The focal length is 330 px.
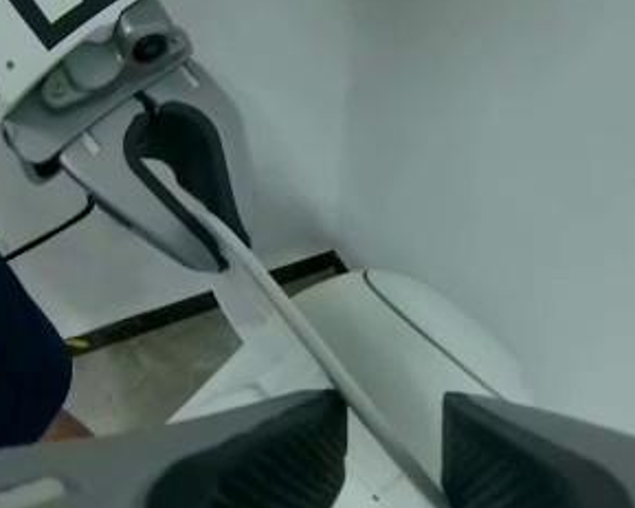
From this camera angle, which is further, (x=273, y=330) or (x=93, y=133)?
(x=273, y=330)

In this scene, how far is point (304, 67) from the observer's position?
0.710 metres

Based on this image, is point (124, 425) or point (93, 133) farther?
point (124, 425)

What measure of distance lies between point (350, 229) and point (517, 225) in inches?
22.40

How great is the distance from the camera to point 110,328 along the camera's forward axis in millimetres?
912

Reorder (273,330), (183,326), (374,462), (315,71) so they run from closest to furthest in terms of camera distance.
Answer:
(374,462)
(273,330)
(315,71)
(183,326)

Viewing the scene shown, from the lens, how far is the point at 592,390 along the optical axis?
15.84 inches

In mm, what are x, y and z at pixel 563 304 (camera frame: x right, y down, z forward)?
(372, 85, 421)

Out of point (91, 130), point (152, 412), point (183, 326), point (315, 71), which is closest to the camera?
point (91, 130)

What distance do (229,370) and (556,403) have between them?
553 millimetres

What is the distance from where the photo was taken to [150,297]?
95.9cm

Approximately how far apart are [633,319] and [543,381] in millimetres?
222

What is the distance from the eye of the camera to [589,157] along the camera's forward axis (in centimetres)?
32.3

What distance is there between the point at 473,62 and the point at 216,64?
1.681ft

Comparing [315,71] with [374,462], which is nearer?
[374,462]

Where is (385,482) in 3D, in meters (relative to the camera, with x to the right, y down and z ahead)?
(0.073, 0.290, 0.374)

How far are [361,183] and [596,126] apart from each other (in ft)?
1.957

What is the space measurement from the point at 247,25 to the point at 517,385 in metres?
0.770

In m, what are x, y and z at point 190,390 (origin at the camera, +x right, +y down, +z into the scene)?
(-0.351, 0.365, 0.882)

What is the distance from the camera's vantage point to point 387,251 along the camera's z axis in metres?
0.834

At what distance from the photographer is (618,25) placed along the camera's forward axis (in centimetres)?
23.1

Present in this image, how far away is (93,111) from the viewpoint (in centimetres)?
15.9

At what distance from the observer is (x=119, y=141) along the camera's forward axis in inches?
6.60
